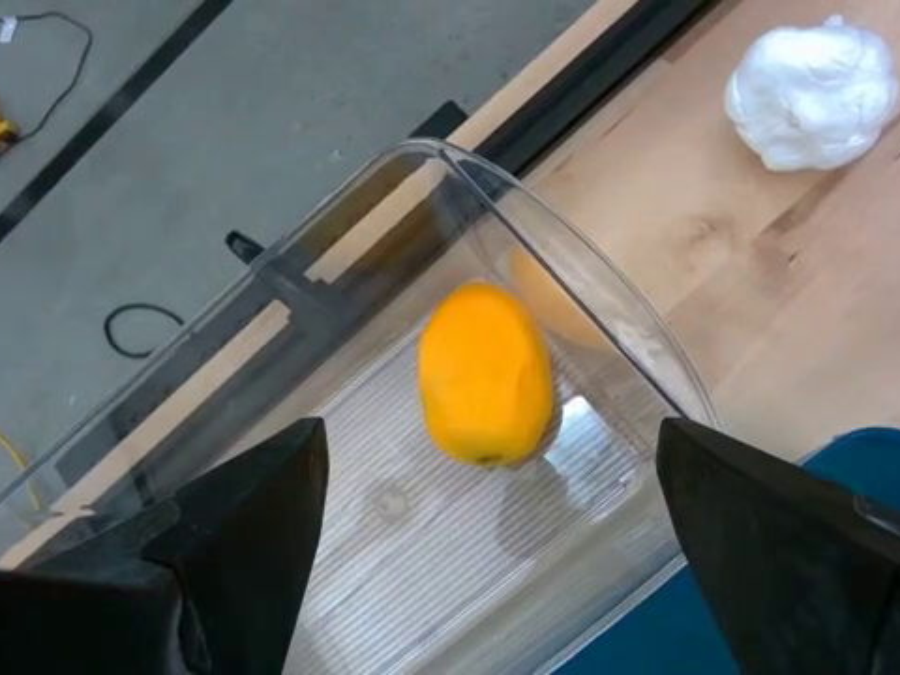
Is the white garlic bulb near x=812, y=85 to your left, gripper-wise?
no

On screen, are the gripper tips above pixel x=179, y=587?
Yes.

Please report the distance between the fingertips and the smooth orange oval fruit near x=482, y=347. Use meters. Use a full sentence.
Distance from the claw tips to the smooth orange oval fruit near x=482, y=347 is estimated at 0.123 m.

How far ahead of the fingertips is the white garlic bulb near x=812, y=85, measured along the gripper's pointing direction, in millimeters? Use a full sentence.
Looking down the gripper's axis, the fingertips are behind the white garlic bulb near x=812, y=85 by 149 mm.

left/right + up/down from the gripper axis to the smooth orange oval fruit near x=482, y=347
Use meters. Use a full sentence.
It's 0.007 m right and 0.025 m down in the gripper's frame.

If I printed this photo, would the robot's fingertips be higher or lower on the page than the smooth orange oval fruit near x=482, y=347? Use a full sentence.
The robot's fingertips are lower in the photo.

